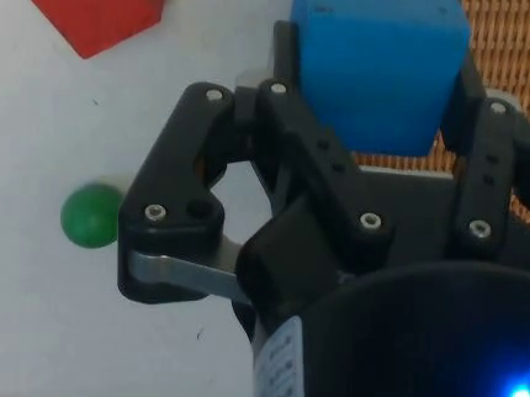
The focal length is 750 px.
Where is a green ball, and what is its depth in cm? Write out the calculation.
Position in the image: (88, 216)
Edges: (85, 247), (94, 184)
Apparent span = sqrt((94 - 85)**2 + (247 - 184)**2) = 64 px
True span ~ 4.3 cm
Depth = focal length * true span / apparent span = 750 * 4.3 / 64 = 50.4 cm
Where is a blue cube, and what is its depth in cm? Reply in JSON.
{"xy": [387, 62], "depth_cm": 20.1}
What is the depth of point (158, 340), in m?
0.640
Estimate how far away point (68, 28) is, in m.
0.387
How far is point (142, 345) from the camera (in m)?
0.645
